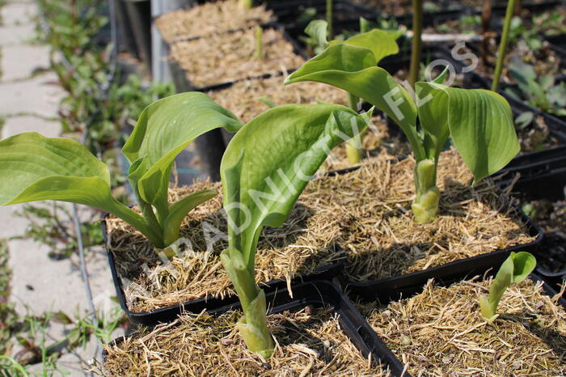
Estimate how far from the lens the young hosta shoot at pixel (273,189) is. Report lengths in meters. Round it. About 0.37 m.
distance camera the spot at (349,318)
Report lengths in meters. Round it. Roughly 0.42 m.
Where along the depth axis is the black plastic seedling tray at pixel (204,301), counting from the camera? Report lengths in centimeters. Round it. 42 cm or so.
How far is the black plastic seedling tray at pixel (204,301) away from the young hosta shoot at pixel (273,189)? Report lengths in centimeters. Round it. Around 8 cm.
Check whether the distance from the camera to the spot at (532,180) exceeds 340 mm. yes
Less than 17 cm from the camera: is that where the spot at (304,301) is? no
